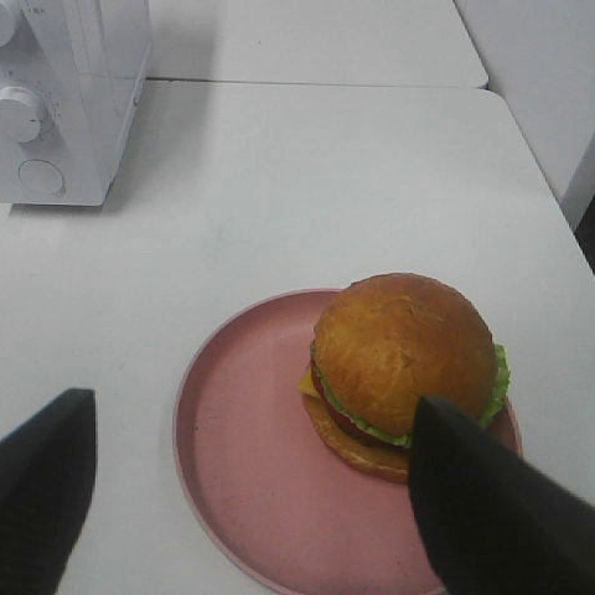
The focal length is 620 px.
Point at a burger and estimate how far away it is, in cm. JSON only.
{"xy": [399, 340], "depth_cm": 32.3}
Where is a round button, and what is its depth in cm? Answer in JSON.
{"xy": [41, 176], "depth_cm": 50.3}
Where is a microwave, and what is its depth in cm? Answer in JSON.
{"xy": [16, 93], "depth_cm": 44.2}
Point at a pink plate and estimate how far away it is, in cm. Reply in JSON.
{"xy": [311, 526], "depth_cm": 34.6}
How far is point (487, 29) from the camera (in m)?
0.74
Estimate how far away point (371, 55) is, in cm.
74.3
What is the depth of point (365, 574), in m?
0.33
